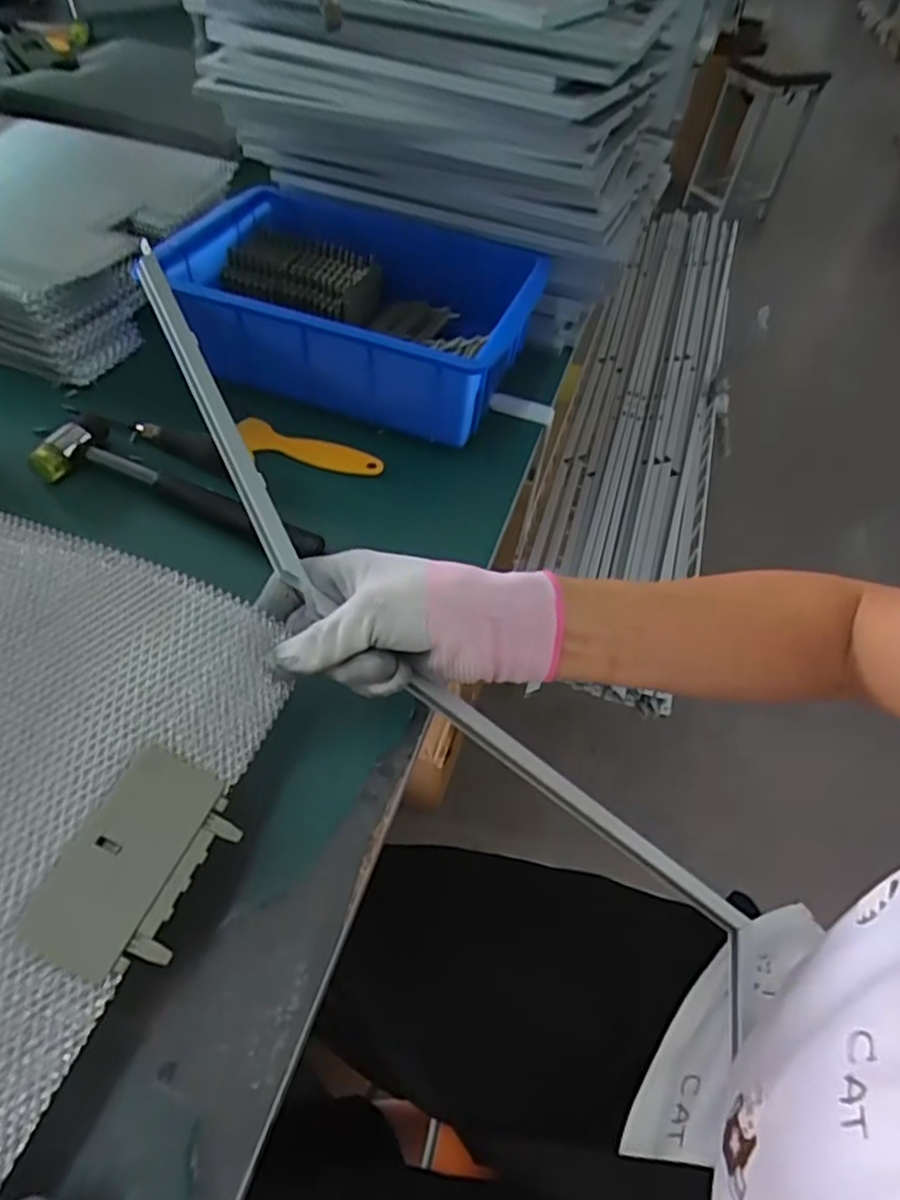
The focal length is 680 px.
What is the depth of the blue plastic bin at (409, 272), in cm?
60.5
